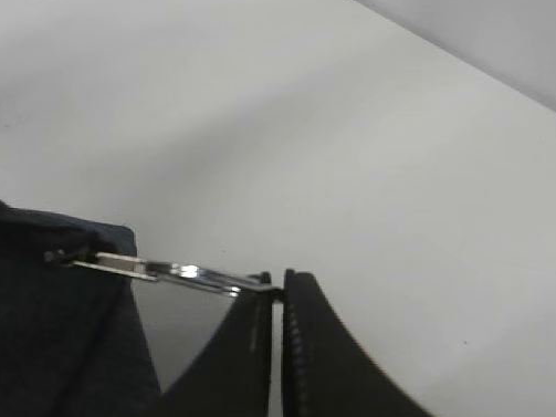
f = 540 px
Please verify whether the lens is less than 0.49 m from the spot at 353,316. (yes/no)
yes

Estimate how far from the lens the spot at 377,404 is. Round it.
~0.07 m

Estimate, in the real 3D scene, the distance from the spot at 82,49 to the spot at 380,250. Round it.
~0.32 m

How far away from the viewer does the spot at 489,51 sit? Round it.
~0.34 m

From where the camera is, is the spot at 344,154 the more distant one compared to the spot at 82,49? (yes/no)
no

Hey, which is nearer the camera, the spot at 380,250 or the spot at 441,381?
the spot at 441,381

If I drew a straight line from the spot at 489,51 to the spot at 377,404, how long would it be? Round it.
~0.32 m

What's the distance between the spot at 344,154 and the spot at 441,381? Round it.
~0.14 m

